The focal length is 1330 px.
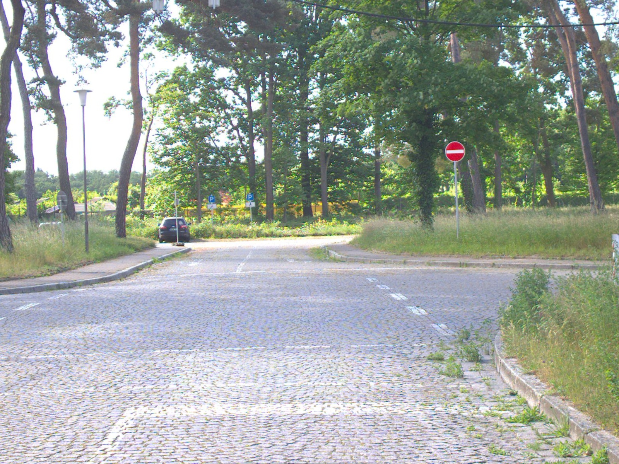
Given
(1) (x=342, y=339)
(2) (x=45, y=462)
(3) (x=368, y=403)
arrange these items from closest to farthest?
(2) (x=45, y=462) → (3) (x=368, y=403) → (1) (x=342, y=339)

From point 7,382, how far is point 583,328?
17.2 feet

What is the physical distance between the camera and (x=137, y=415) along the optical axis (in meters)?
9.86

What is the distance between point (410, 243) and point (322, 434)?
34.1 m

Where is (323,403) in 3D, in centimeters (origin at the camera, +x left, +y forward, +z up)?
(-11, 1043, -134)

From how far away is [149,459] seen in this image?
8029 millimetres

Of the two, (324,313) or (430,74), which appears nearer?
(324,313)

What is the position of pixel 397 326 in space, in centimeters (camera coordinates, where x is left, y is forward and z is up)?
(-112, 1680, -119)

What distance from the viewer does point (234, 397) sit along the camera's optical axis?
10.7 meters

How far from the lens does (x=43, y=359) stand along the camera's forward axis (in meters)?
14.1

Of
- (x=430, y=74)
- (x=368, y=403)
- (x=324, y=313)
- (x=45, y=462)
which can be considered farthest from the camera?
(x=430, y=74)

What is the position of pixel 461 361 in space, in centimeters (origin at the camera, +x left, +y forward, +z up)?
(-149, 1306, -127)

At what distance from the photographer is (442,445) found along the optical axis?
8598mm

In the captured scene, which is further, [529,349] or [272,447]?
[529,349]

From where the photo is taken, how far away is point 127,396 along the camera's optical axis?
1087 centimetres

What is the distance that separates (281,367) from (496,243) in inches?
1012

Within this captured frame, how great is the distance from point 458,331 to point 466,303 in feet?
14.3

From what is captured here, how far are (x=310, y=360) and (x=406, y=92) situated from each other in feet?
110

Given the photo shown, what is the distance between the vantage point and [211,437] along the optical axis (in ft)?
29.1

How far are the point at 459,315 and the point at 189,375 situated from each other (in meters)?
6.75

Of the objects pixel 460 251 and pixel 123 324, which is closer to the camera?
pixel 123 324

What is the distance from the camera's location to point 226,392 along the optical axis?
433 inches

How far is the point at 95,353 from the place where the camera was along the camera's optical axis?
47.2 feet
